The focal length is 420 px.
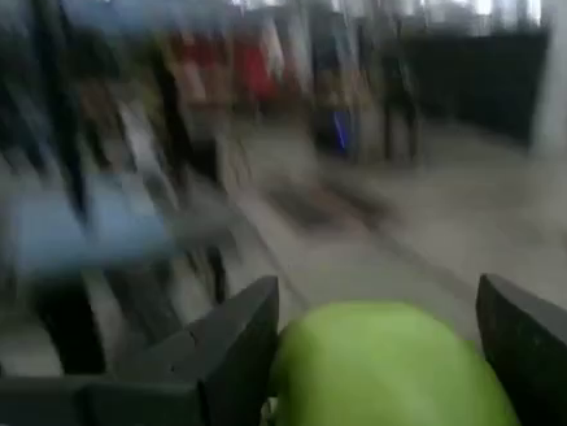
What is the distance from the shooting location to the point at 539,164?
3.242 metres

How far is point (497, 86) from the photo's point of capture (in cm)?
316.6

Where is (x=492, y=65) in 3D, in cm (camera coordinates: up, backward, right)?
(114.7, -312.9, 162.2)

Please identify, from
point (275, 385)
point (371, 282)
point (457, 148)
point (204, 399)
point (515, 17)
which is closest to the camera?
point (204, 399)

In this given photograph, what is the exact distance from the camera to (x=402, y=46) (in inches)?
128.05

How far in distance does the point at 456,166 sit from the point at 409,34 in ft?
3.623

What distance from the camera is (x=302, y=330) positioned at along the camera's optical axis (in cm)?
9.1

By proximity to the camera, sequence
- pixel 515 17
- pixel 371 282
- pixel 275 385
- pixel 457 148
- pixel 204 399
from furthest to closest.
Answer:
pixel 457 148, pixel 515 17, pixel 371 282, pixel 275 385, pixel 204 399

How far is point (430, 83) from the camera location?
10.847 feet

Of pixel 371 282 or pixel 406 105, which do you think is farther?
pixel 406 105

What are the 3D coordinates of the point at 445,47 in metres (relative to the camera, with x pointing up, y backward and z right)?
(1.291, -3.186, 1.265)

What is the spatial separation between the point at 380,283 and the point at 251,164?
6.092ft

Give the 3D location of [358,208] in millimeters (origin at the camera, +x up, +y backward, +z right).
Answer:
(31, -2897, 527)

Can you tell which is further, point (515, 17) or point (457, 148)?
point (457, 148)

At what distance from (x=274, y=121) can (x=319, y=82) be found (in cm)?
49.1

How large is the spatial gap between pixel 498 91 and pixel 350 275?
210.9cm

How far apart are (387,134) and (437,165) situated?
49.5cm

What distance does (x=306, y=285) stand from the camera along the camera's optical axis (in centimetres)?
213.8

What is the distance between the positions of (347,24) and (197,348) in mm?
3569

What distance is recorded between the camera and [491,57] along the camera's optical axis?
3.117 m

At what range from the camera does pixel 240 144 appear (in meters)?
3.635

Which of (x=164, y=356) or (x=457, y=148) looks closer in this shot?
(x=164, y=356)

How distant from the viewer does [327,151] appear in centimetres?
361.1
